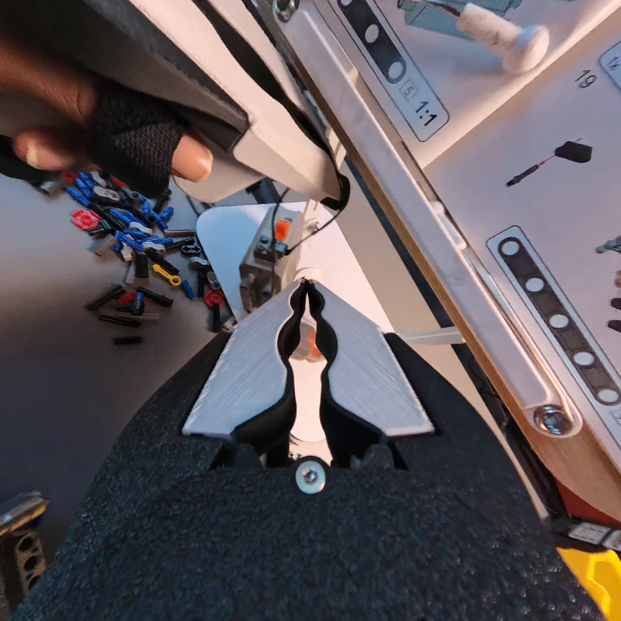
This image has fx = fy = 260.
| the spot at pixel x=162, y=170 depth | 9 cm. |
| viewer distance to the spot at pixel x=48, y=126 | 10 cm. |
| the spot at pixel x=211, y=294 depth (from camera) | 21 cm. |
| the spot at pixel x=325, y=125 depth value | 36 cm. |
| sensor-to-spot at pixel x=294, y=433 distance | 21 cm. |
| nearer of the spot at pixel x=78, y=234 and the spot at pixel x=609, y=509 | The spot at pixel x=609, y=509. |
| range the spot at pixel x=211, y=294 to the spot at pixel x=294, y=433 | 13 cm. |
